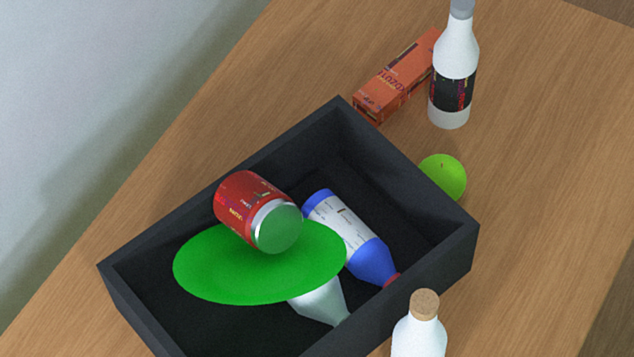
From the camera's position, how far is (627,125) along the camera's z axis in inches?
55.83

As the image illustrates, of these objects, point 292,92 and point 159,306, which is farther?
point 292,92

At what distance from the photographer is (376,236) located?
1.28m

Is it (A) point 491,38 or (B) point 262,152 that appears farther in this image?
(A) point 491,38

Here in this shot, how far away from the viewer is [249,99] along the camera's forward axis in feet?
4.80

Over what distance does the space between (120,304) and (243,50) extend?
18.44 inches

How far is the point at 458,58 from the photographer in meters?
1.30

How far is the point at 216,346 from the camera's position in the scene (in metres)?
1.26

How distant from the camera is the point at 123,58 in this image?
149.1 centimetres

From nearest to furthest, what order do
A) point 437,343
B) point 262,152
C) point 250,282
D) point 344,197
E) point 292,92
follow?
1. point 437,343
2. point 250,282
3. point 262,152
4. point 344,197
5. point 292,92

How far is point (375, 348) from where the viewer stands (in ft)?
4.10

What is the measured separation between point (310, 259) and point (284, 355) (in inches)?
5.31

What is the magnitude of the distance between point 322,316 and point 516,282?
0.26m

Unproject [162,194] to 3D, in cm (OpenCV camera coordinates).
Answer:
(-21.2, 2.2, 138.2)

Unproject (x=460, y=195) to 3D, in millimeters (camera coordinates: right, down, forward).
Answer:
(192, 23, 1339)

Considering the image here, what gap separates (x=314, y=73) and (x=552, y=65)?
1.151ft

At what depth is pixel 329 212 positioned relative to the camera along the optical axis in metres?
1.29
